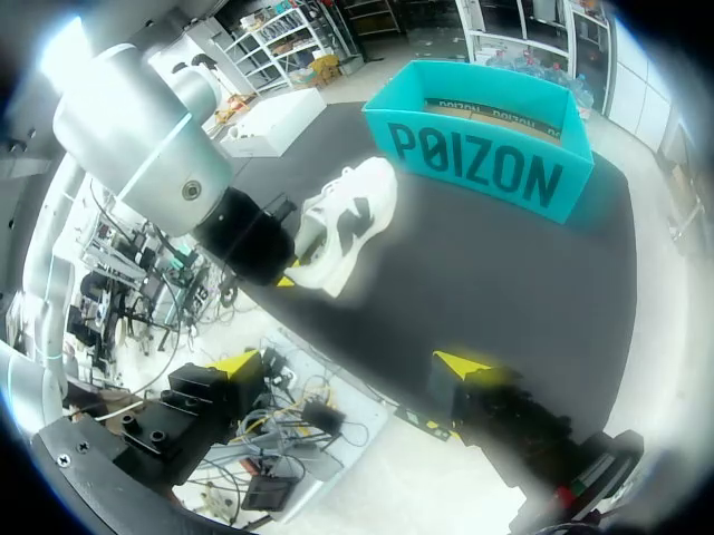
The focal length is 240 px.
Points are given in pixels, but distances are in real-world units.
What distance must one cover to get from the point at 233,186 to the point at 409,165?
62.7 centimetres

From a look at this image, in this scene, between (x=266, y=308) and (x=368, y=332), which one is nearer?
(x=368, y=332)

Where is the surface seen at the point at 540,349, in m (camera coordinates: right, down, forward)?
(0.286, 0.119, 0.250)

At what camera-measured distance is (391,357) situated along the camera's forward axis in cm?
34.0

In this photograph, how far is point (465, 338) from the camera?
1.008ft

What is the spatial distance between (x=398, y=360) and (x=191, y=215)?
1.068 feet

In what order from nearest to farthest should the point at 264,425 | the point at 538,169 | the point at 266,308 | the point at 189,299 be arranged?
the point at 538,169
the point at 266,308
the point at 264,425
the point at 189,299

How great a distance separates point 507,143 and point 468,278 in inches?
8.73

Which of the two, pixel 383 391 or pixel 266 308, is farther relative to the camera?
pixel 266 308

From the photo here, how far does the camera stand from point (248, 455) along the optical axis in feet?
2.33

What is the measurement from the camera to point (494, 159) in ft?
0.96

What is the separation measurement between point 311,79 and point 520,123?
126.21 inches

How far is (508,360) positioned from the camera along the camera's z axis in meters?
0.27

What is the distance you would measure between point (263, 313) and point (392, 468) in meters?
1.19

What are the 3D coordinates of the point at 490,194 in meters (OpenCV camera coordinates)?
(0.265, -0.142, 0.368)

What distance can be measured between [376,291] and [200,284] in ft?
6.49

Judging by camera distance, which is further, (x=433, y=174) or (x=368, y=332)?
(x=433, y=174)

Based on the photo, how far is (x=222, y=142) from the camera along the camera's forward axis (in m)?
0.78

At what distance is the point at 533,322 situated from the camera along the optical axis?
26.9 cm

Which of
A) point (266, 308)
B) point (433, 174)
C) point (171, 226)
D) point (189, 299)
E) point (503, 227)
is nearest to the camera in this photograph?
point (171, 226)

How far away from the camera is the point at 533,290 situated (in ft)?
0.94

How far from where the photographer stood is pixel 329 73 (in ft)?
8.23

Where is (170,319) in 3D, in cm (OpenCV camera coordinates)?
(-165.7, 45.6, 168.9)
